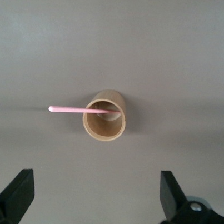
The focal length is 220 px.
the chopstick near (85, 109) horizontal side vs hand:
Left
forward gap from the gripper tips along the gripper's pointing direction to the chopstick near (85, 109):
23 cm
Up/down (gripper camera) from the gripper axis to the chopstick near (85, 109):
Up
